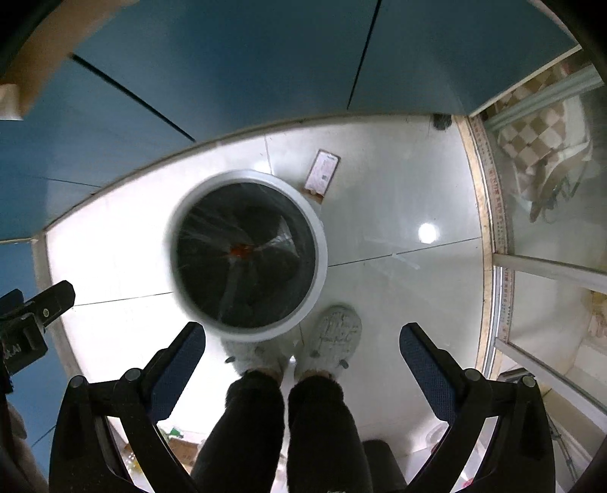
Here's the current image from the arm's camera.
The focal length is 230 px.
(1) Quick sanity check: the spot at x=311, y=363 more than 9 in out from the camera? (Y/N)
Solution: Y
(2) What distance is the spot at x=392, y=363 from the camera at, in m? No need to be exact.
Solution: About 0.55 m.
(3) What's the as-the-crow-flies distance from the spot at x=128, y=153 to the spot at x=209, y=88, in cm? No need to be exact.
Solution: Close to 27 cm.
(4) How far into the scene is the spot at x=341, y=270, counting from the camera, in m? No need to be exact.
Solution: Roughly 0.52 m.
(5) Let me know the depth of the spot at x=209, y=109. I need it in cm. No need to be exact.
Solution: Approximately 32 cm.
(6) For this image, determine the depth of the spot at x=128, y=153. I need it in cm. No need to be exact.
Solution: About 37 cm.
